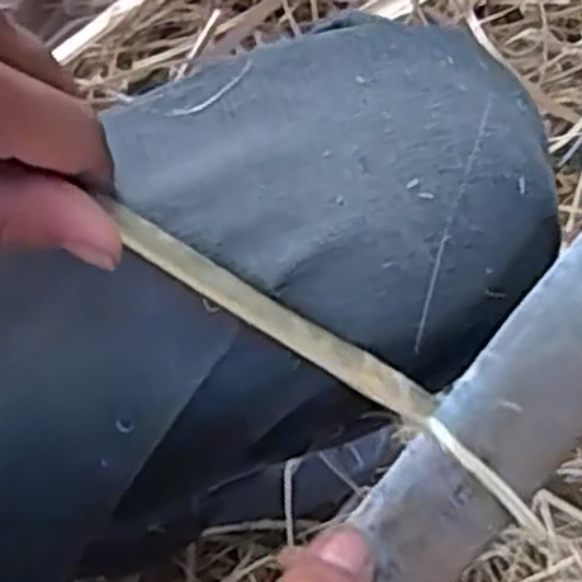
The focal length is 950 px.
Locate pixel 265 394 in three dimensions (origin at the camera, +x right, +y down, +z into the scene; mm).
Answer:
(-7, 31, 297)

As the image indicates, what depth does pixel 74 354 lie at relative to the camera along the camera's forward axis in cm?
29.5

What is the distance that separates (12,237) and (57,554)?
15.5cm

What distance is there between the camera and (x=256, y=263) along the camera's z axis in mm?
275

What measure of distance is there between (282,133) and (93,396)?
3.93 inches

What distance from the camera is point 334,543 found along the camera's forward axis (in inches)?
10.37

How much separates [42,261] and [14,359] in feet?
0.108

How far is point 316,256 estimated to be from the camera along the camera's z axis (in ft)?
0.891

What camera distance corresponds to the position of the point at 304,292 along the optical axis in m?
0.278

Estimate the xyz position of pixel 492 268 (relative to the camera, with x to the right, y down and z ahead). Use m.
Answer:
(0.060, -0.007, 0.278)

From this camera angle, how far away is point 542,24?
2.529 ft

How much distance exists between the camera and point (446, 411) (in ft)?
0.894

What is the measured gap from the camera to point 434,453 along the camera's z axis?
270 mm

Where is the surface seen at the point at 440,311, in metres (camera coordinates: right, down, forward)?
(0.045, 0.006, 0.282)

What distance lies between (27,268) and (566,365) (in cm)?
15.9

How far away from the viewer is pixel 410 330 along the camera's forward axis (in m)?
0.283

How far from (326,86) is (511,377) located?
0.099 meters
